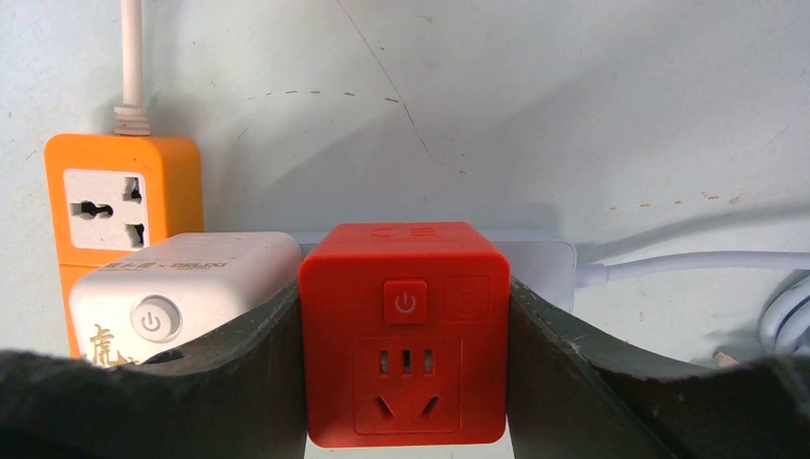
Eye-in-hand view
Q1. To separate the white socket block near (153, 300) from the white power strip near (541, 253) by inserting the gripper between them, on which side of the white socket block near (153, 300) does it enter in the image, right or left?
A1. Right.

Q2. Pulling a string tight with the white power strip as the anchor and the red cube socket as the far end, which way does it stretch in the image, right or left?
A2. Left.

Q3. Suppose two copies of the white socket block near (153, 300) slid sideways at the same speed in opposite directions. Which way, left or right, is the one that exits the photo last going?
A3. Right.

